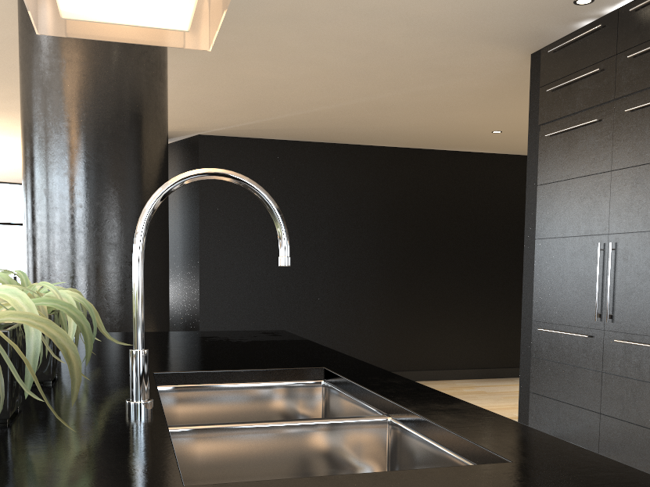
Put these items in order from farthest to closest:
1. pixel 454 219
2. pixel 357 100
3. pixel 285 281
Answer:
pixel 454 219 > pixel 285 281 > pixel 357 100

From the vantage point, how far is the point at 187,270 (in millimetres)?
7676

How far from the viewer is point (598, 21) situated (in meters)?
4.02

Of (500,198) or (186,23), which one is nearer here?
(186,23)

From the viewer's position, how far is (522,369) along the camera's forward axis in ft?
15.0

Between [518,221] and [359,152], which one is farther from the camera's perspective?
[518,221]

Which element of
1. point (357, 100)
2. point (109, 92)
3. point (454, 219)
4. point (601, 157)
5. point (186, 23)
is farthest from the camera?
point (454, 219)

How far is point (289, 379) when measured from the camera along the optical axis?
5.56ft

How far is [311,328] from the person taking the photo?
778cm

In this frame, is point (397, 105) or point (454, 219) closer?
point (397, 105)

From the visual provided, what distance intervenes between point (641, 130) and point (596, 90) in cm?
47

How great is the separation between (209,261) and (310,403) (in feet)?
19.4

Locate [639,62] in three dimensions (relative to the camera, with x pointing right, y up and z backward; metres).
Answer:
(1.61, 0.92, -3.68)

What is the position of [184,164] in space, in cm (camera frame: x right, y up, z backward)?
(-154, 86, -775)

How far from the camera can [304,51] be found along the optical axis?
4.69 meters

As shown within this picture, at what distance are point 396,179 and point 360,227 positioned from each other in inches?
28.3

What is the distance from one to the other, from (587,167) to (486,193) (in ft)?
14.6

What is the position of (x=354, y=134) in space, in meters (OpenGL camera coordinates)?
(0.31, 1.14, -7.43)

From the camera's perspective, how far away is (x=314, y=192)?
7842 mm

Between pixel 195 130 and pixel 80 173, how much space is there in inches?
155

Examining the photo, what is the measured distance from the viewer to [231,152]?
7.60 metres

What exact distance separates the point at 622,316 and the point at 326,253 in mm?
4484

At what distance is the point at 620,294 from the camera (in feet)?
12.1
